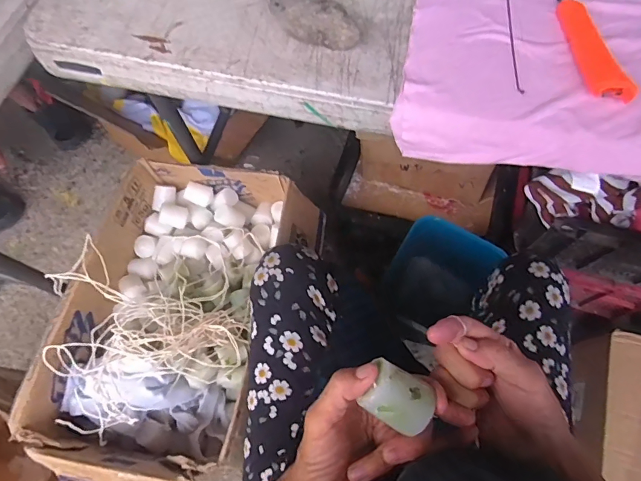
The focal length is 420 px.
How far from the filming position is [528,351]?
1.467 feet

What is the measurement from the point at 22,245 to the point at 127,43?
3.264ft

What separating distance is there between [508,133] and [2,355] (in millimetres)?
1242

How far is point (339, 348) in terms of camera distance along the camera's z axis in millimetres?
481

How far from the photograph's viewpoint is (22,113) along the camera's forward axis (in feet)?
4.297

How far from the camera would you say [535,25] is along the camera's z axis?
1.416 feet

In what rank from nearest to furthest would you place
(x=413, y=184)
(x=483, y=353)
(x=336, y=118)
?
(x=483, y=353)
(x=336, y=118)
(x=413, y=184)

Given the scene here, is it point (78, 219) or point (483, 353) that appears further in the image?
point (78, 219)

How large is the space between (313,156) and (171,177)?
0.612m

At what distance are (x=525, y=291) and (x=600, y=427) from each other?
1.611 feet

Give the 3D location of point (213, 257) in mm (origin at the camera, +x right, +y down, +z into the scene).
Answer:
(-180, 30, 731)

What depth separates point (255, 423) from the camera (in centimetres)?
45.1

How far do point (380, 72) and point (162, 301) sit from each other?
456mm

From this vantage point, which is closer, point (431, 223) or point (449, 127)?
point (449, 127)

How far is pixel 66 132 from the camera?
1.303 meters

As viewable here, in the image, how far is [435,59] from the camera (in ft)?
1.404

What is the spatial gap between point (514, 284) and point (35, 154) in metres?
1.425

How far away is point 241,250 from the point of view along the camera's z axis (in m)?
0.734

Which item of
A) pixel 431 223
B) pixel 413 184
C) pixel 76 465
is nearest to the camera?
pixel 76 465

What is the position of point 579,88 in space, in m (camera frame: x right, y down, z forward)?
(0.256, -0.150, 0.396)

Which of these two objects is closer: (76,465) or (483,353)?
(483,353)

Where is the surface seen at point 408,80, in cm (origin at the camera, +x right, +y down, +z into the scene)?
(9.1, -16.3, 42.1)

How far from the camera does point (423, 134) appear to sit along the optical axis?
42.2 cm
